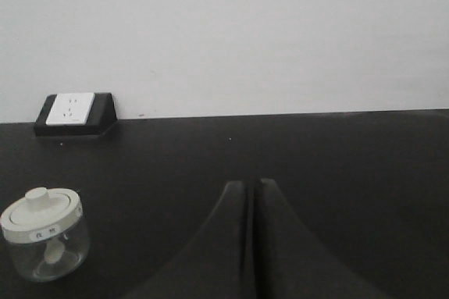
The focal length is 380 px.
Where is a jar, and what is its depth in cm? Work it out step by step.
Pixel: (44, 228)
Endpoints: (34, 189), (57, 277)
Size in pixels = sqrt((57 - 34)**2 + (277 - 189)**2) = 91 px
Physical size ~ 10.2 cm
Distance = focal length * physical size / size in pixels = 380 * 10.2 / 91 = 42.6 cm
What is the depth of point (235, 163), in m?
0.66
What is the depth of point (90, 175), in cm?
65.4
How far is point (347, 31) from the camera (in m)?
0.79
